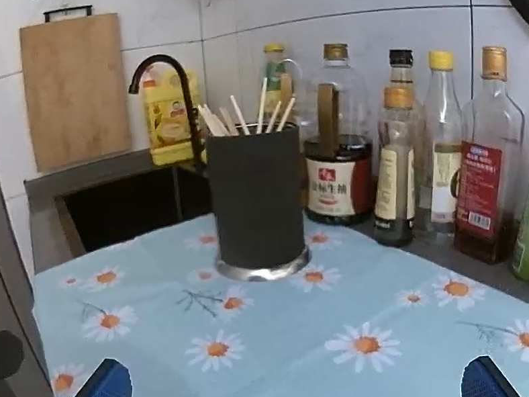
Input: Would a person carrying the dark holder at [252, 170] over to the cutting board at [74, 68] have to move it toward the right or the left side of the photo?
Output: Left.
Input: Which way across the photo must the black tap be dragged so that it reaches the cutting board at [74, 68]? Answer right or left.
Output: Left.
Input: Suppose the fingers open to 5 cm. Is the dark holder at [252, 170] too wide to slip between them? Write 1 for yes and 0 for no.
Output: 1
